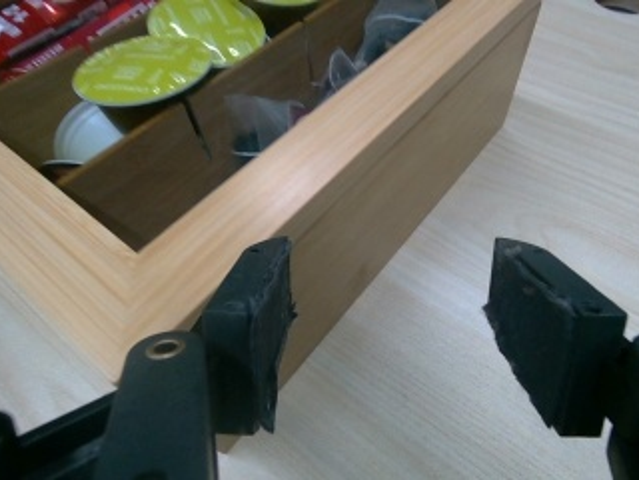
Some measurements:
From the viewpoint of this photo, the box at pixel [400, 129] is 14.3 centimetres away.
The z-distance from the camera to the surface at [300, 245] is 12.3 centimetres.
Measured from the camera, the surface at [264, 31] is 21.5 centimetres away.
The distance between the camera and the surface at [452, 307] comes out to 19.0 centimetres.
